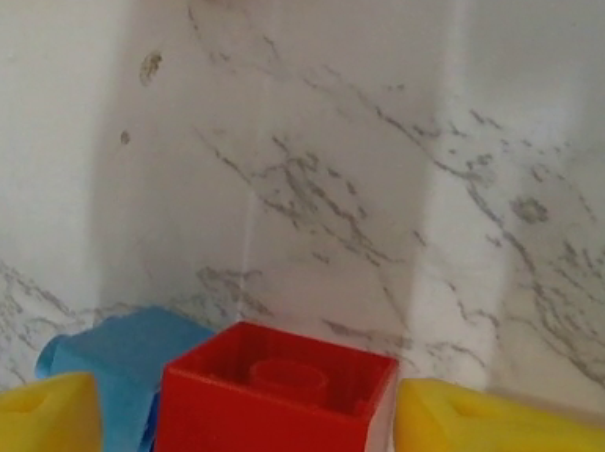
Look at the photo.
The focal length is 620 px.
To stop the light-blue plastic brick @ (x=113, y=363) from being pushed sideways into the small red studded plastic brick @ (x=278, y=448), which side of the light-blue plastic brick @ (x=113, y=363) should a stopper go on, left or right, as the camera sees it?

right

If the light-blue plastic brick @ (x=113, y=363) is pushed straight away from the small red studded plastic brick @ (x=278, y=448), which way does the light-blue plastic brick @ (x=113, y=363) slide in the image, left or right?

left

